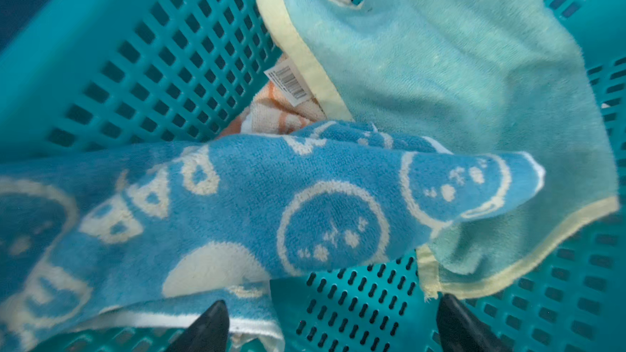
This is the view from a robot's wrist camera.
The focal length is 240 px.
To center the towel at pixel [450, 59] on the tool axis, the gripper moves 83 millimeters to the right and 77 millimeters up.
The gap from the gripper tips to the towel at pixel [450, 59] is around 159 millimeters.
